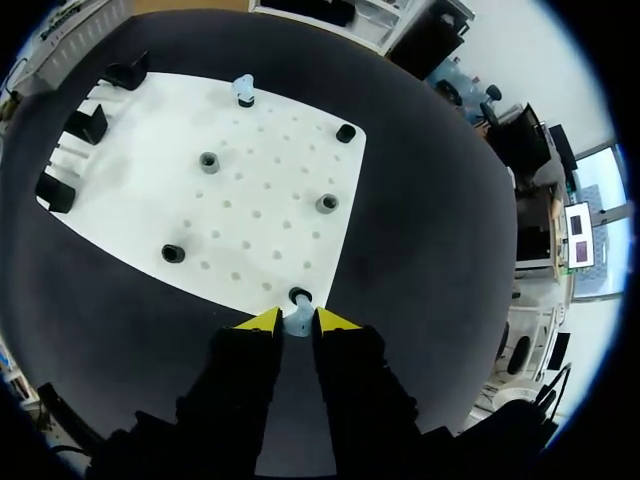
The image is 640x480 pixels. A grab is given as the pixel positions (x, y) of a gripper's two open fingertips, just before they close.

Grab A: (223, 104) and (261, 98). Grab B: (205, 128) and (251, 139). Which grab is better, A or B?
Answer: A

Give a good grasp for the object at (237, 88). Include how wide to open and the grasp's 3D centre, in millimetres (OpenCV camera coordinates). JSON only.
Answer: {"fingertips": [[223, 98], [265, 108]], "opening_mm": 33, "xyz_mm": [-45, -95, 128]}

